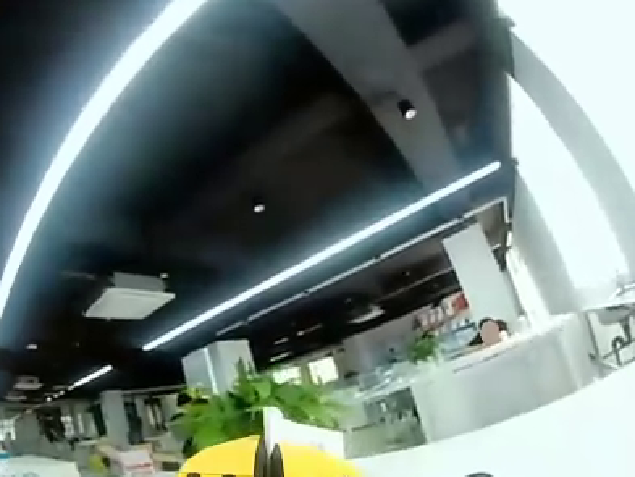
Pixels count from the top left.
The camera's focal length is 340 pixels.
At what distance from the camera does the point at x=102, y=149 appear? Give it in metres. Number only. -> 2.07
From the camera, how far is the point at x=469, y=469? Give it in metres. Number only. -> 0.49
Tell me the distance from the viewpoint to the point at x=401, y=96. Give it in metres. Number only. -> 2.52
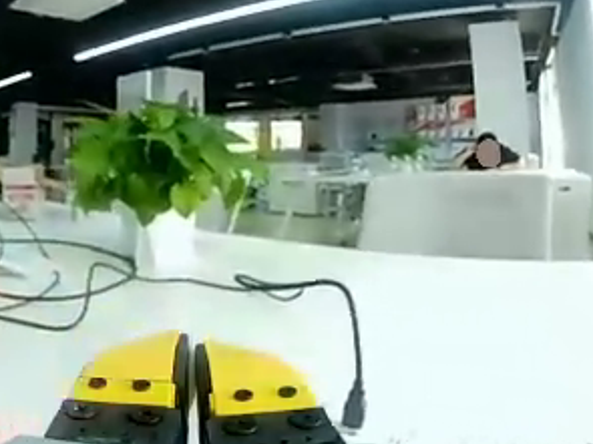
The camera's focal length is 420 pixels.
At what distance from the camera does the point at x=71, y=274 appear? Give it in metres. Number only. -> 0.67
From the camera, how far is the point at x=312, y=33? Give it in metres. Number only. -> 4.46
Tell me the distance from the viewpoint to the point at x=113, y=87. Give it in metres. Number only. -> 4.85
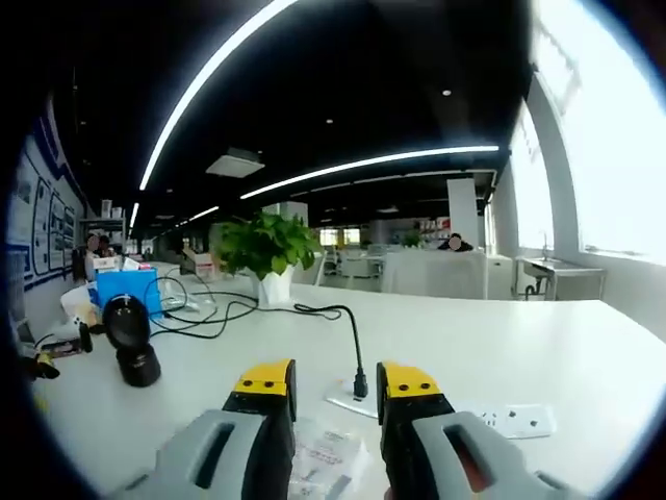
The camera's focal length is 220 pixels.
At what distance from the camera does the point at x=488, y=399 appear? Give it in metres. Number only. -> 0.20
From the camera, how far is the point at x=498, y=291? Give it in metres. Number only. -> 2.14
Tell me the distance from the viewpoint to the point at x=170, y=324. Give it in metres. Number only. -> 0.43
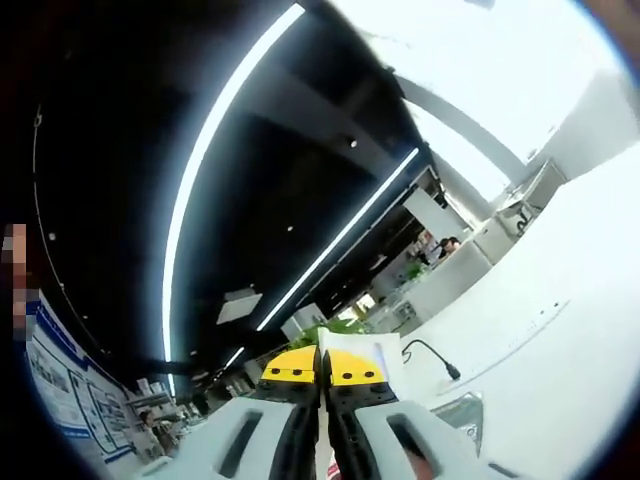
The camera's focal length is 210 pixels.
At what distance from the camera does the point at x=204, y=213 appear? Give it in metres. Number only. -> 2.16
From the camera, how far is the point at x=355, y=85? Give it in metres. Number only. -> 1.98
Tell me the distance from the viewpoint to the point at x=163, y=227. Give it in metres. Number only. -> 1.86
